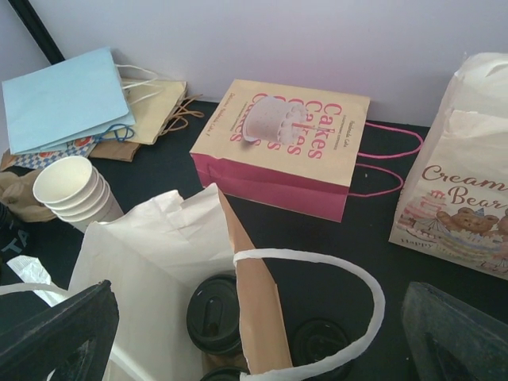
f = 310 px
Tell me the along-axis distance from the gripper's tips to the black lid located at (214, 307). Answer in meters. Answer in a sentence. Depth-wise, along the approach, the black lid located at (214, 307) lies in front of the fingers by 0.190 meters.
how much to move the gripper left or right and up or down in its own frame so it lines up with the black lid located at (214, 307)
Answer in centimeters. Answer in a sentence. The alignment correction needed for the black lid located at (214, 307) in gripper coordinates is 4.8 centimeters to the left and 20.4 centimeters down.
